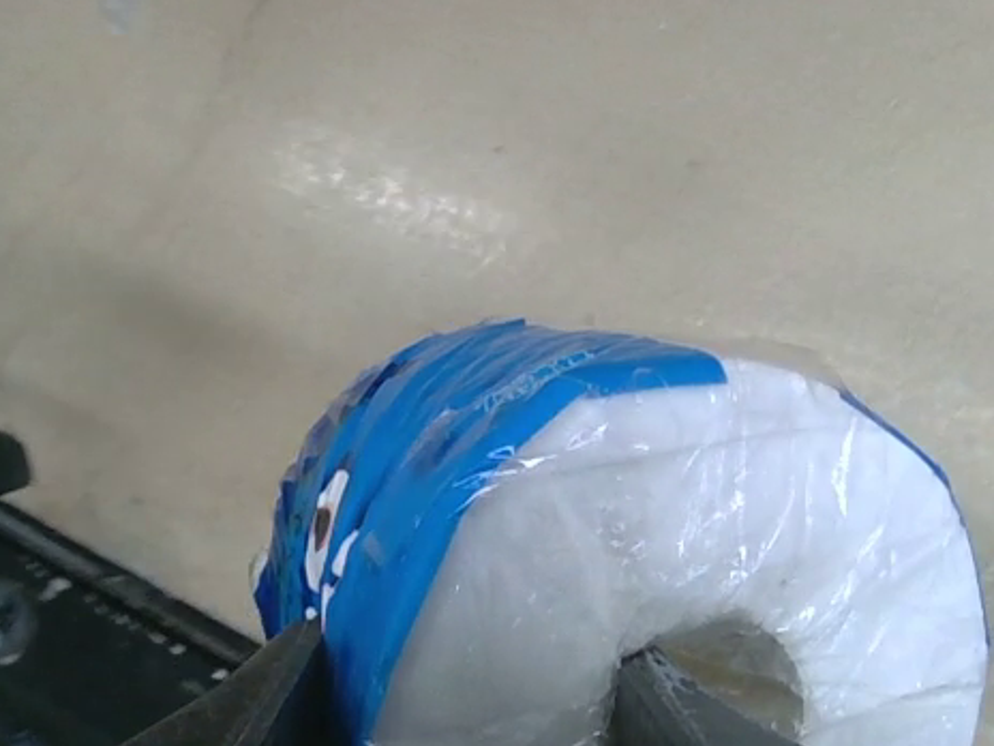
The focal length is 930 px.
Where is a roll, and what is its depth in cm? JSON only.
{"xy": [568, 500], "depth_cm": 11.8}
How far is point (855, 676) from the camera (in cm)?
13.5
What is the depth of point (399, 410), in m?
0.147
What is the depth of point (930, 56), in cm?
27.4
